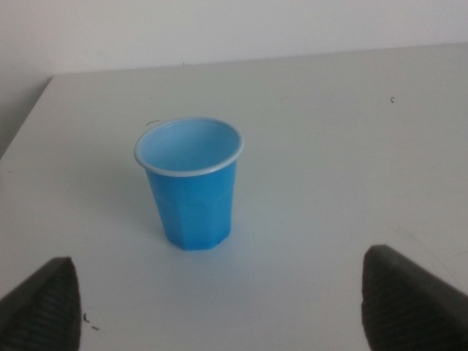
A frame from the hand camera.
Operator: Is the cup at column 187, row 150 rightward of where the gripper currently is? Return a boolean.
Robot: false
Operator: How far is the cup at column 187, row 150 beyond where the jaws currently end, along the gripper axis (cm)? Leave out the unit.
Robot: 23
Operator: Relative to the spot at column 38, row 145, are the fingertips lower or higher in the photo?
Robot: lower
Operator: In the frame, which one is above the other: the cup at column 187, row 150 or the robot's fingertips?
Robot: the cup at column 187, row 150
